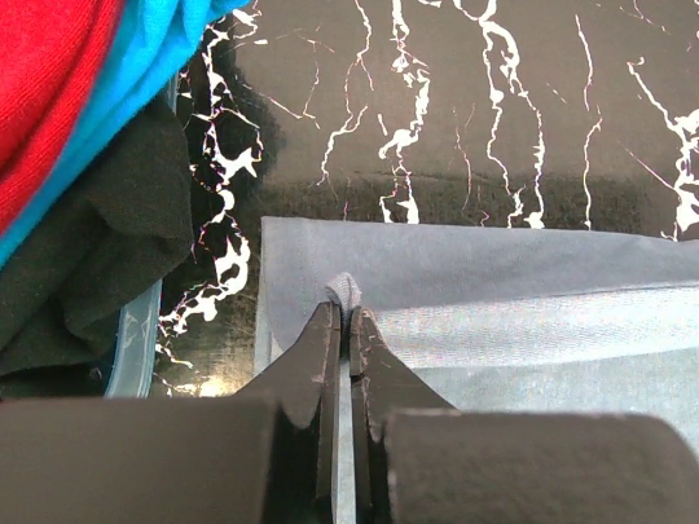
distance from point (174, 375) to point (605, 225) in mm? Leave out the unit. 230
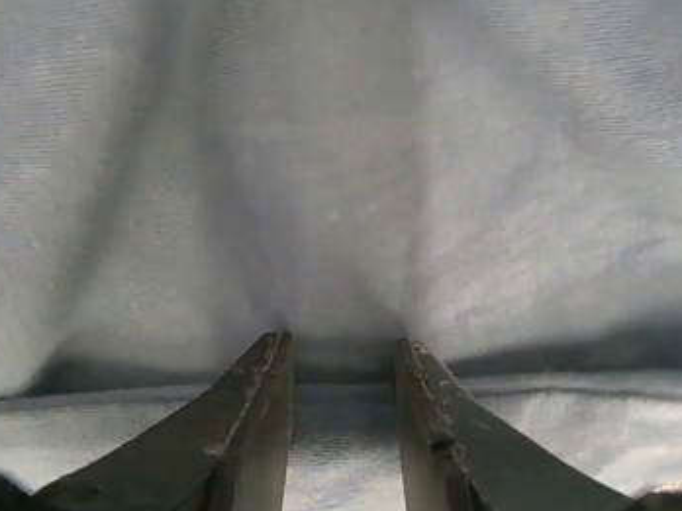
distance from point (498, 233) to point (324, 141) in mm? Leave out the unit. 36
